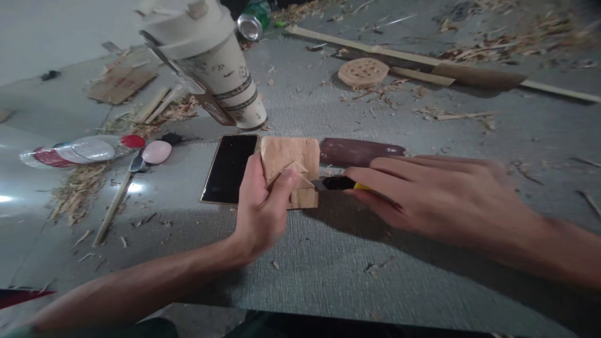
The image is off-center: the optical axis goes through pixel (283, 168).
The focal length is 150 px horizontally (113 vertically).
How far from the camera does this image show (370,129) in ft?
0.803

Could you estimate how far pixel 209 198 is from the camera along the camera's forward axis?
0.240 m

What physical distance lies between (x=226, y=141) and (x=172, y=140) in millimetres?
134

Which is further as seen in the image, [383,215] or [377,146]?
[377,146]

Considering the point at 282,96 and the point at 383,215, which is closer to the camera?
the point at 383,215

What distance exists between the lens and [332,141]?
241mm

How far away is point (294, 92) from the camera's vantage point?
1.002 feet

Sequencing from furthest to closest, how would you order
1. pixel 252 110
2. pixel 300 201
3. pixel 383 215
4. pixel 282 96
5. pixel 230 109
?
pixel 282 96 > pixel 252 110 > pixel 230 109 > pixel 300 201 > pixel 383 215

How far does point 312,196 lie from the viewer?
185 millimetres

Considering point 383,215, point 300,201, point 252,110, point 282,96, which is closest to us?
point 383,215

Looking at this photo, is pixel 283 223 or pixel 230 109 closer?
pixel 283 223

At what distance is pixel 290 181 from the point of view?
6.32 inches

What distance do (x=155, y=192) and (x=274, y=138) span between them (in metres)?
0.275

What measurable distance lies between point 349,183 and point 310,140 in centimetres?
7.9

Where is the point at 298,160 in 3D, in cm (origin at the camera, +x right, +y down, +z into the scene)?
(1.8, -1.2, 17.3)

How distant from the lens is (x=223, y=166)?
0.838 ft

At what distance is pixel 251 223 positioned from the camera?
146mm

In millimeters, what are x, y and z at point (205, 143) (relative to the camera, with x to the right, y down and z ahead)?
(-156, -67, 297)

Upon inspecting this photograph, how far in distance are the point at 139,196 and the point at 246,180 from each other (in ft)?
0.866

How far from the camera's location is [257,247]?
0.148 m

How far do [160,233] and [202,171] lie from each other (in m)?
0.148

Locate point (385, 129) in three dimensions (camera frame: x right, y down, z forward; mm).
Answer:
(165, -84, 240)

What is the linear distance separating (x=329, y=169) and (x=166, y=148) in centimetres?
30.9
